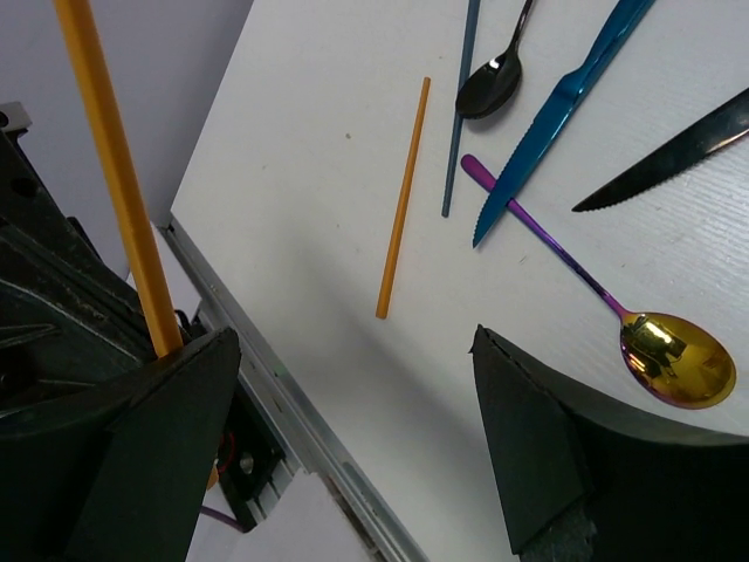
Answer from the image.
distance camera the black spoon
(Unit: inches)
Approx. 11.8 in
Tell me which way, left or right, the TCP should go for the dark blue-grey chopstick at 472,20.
Right
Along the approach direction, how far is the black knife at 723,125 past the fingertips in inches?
Approx. 4.9 in
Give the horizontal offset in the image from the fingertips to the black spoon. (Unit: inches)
3.2 in to the right
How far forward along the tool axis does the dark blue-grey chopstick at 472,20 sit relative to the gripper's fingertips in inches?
Approx. 10.8 in
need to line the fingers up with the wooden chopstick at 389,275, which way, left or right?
Right
